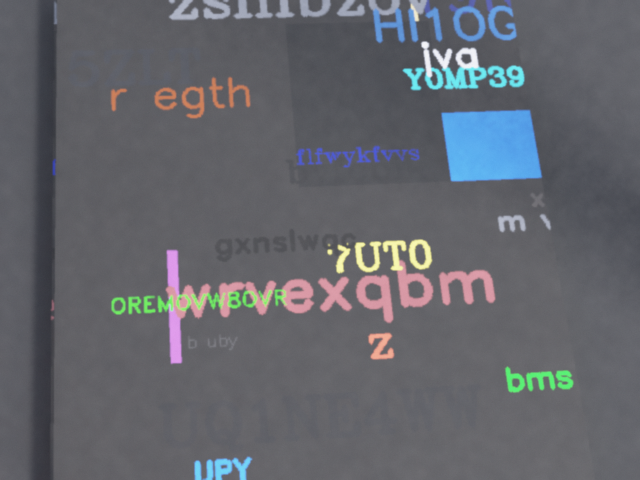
Guess how far the surface at (59, 99) is from the lens.
A. 8 inches
B. 14 inches
C. 42 inches
D. 24 inches
Answer: B. 14 inches
What's the camera depth reading for the surface at (209, 412)?
A. 8 inches
B. 12 inches
C. 5 inches
Answer: B. 12 inches
What's the distance from my viewpoint to the surface at (194, 16)?
A. 26 inches
B. 14 inches
C. 8 inches
D. 4 inches
Answer: B. 14 inches
How far is the surface at (130, 373) from where the picture was taken?
A. 13 inches
B. 7 inches
C. 22 inches
D. 4 inches
Answer: A. 13 inches
Estimate how far from the lens the surface at (235, 186) is.
A. 26 inches
B. 14 inches
C. 7 inches
Answer: B. 14 inches
What's the distance to the surface at (474, 459) from the camera position?
A. 22 inches
B. 12 inches
C. 67 inches
D. 38 inches
Answer: B. 12 inches
distance from camera to the surface at (69, 254)?
A. 13 inches
B. 8 inches
Answer: A. 13 inches
